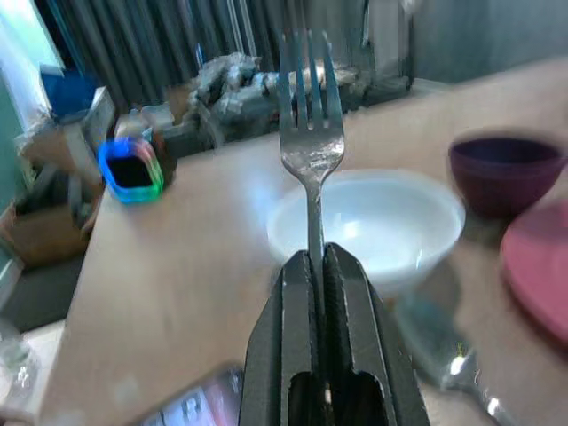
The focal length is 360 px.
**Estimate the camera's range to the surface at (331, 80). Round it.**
14 cm

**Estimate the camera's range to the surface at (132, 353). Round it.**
27 cm

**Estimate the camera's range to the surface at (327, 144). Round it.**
13 cm

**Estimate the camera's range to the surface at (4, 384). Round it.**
106 cm

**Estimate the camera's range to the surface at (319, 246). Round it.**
10 cm

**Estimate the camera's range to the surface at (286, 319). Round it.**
7 cm

